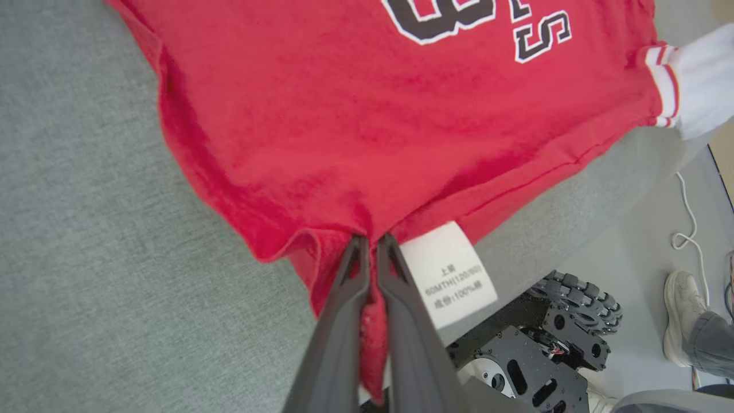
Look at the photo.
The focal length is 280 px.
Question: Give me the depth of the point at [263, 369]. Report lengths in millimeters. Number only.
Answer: 124

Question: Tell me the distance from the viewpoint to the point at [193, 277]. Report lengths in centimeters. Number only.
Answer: 11.4

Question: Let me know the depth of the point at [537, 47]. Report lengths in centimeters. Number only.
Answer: 16.9

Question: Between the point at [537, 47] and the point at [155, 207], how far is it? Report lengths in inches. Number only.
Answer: 8.6

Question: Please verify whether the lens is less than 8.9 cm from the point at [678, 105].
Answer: No

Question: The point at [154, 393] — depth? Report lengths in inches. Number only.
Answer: 4.2

